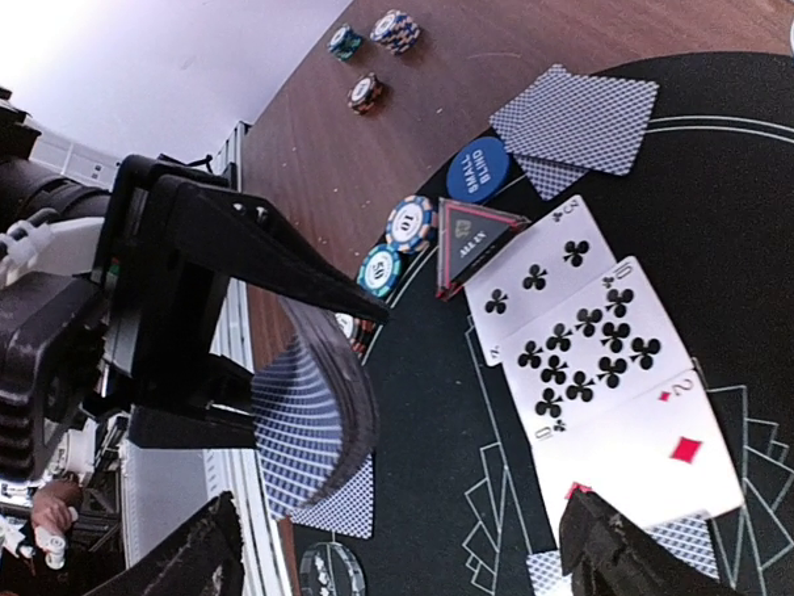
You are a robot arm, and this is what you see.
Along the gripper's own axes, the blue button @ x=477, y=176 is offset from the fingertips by five centimetres right, four centimetres up and twenty-two centimetres forward.
